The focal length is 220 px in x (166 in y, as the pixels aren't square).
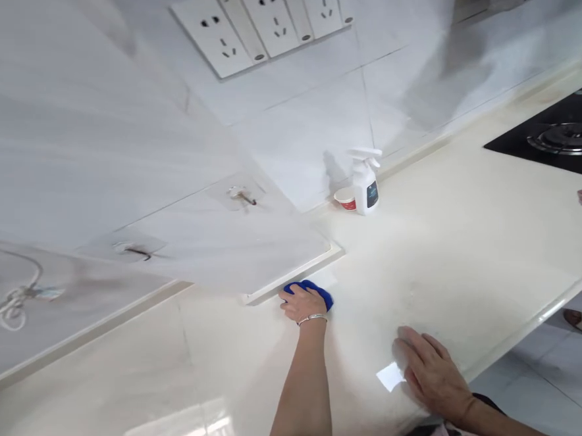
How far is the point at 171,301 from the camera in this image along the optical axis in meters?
0.705

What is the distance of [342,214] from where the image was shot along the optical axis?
664 millimetres

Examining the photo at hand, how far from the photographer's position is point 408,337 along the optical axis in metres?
0.368

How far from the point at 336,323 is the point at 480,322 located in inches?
11.47

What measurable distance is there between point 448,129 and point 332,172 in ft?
1.545

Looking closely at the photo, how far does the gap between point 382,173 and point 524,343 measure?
1.163 metres

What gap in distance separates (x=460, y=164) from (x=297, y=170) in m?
0.538

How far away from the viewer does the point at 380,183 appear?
0.677 metres

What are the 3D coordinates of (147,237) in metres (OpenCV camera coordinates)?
(-0.175, 0.034, 0.316)

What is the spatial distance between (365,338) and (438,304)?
0.596 feet

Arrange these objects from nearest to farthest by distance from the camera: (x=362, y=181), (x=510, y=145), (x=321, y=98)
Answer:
(x=321, y=98) < (x=362, y=181) < (x=510, y=145)

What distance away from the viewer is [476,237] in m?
0.449

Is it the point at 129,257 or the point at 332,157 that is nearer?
the point at 129,257

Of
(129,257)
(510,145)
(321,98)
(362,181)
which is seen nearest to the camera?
(129,257)

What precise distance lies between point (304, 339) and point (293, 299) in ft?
0.355

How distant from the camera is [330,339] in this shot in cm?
44.7

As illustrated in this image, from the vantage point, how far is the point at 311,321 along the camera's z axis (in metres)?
0.414

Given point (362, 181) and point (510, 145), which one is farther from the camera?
point (510, 145)

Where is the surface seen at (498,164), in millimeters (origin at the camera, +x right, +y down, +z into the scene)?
(646, -226, 562)

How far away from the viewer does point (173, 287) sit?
65.2 centimetres

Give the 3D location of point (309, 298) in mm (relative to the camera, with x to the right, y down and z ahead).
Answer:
(42, 230, 457)

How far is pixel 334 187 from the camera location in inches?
25.23

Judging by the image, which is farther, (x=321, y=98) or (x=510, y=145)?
(x=510, y=145)
